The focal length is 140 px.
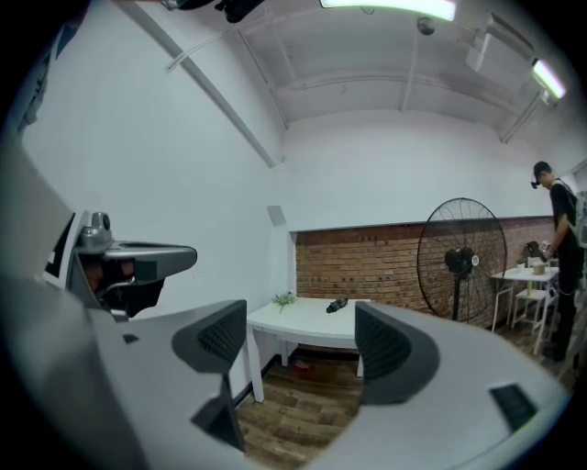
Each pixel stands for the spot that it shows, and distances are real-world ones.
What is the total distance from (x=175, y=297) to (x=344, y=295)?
4.502ft

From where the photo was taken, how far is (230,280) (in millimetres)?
816

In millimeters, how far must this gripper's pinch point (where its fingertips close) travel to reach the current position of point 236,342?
52

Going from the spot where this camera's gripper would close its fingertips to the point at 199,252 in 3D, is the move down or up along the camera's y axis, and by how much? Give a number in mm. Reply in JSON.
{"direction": "down", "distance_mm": 46}

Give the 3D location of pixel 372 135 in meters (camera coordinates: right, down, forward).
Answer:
(0.923, -1.226, 1.384)

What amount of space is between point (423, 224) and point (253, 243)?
172.3 cm

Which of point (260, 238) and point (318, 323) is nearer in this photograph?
point (318, 323)

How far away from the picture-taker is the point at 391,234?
1.29 m

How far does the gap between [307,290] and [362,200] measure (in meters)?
1.10

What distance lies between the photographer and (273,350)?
114.0 cm

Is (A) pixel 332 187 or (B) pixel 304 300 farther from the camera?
(A) pixel 332 187

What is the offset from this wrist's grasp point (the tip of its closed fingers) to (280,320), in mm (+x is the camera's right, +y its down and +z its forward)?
(-104, 473, 645)

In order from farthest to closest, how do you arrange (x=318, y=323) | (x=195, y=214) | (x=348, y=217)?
(x=348, y=217) > (x=318, y=323) > (x=195, y=214)

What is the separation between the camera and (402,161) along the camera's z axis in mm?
1230

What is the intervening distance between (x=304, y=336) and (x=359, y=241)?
3.470 ft

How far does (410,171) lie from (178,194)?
6.467ft

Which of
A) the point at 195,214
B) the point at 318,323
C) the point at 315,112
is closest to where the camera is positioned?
the point at 195,214

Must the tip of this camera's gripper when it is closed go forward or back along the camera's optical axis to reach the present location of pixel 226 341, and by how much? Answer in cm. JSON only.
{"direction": "back", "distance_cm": 4.7}

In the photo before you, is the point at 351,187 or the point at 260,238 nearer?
the point at 260,238

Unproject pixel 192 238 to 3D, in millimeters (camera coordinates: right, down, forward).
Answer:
(-532, 22, 592)

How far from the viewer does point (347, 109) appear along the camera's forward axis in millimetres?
1538

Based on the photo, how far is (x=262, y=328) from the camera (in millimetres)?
713

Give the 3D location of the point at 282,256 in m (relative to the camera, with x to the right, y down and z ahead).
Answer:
(-0.166, 0.229, 1.370)

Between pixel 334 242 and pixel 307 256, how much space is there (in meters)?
0.33

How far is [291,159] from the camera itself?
64.34 inches

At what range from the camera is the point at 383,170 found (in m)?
1.28

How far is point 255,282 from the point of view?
42.07 inches
